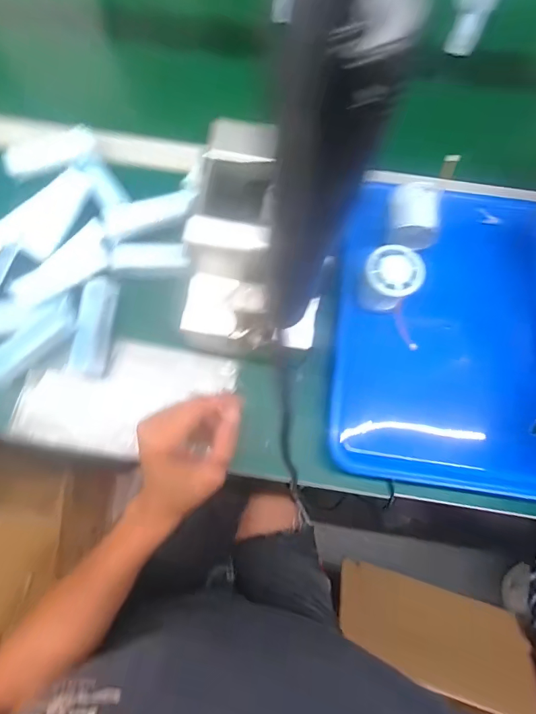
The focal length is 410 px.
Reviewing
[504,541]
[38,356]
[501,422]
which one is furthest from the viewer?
[504,541]

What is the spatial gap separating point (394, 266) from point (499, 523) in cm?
86.5

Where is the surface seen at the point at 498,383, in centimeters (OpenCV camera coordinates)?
(27.6, 3.0, 51.2)

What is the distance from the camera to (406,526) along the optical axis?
1.048m

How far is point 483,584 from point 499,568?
0.059 metres

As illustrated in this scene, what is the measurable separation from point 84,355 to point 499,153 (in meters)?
0.624

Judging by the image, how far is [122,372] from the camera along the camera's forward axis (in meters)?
0.445

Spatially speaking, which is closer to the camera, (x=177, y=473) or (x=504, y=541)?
(x=177, y=473)

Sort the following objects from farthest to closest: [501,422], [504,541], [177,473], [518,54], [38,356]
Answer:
1. [504,541]
2. [518,54]
3. [501,422]
4. [38,356]
5. [177,473]

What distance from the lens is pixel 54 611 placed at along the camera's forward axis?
36.4 cm

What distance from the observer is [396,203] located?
46.8 cm

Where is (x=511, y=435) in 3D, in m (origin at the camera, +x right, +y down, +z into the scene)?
(0.272, 0.086, 0.482)

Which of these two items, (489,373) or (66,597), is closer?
(66,597)

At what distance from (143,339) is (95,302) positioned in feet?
0.210

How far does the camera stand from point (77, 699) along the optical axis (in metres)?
0.262

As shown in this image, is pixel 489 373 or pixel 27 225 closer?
pixel 27 225

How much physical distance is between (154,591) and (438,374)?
1.527 feet

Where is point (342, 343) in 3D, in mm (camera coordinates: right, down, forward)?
(77, -17, 441)

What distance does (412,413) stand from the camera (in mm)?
593

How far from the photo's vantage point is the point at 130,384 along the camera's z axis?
0.448m

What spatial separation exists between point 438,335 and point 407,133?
34.4 centimetres

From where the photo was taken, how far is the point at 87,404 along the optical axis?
0.433 meters

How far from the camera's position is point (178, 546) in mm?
541
